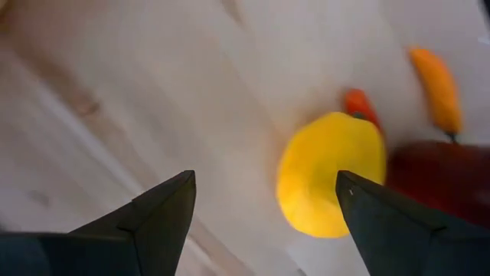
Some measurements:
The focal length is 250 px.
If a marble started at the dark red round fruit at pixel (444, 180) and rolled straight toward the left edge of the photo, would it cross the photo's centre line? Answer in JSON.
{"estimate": "yes"}
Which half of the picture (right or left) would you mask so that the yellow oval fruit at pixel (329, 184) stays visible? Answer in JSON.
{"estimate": "left"}
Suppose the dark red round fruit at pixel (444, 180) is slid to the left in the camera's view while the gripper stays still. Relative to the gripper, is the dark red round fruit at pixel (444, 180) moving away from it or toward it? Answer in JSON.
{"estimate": "toward it"}
